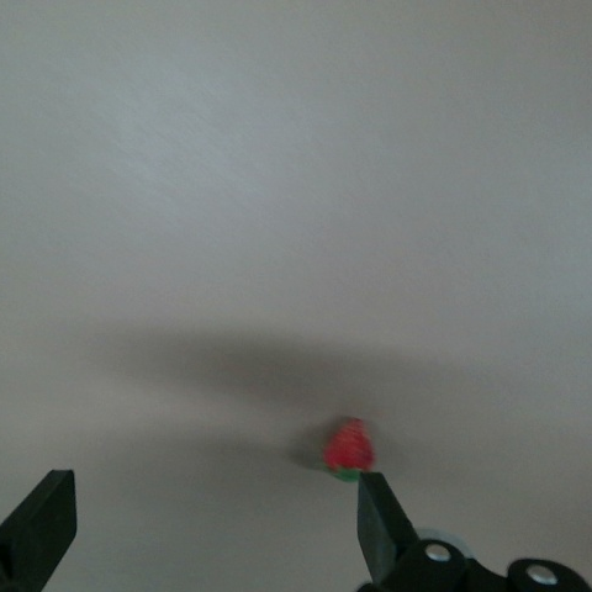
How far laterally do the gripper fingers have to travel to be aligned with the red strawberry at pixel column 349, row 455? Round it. 3 inches to the right.
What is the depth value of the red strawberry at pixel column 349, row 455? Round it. Somewhere near 11 inches.
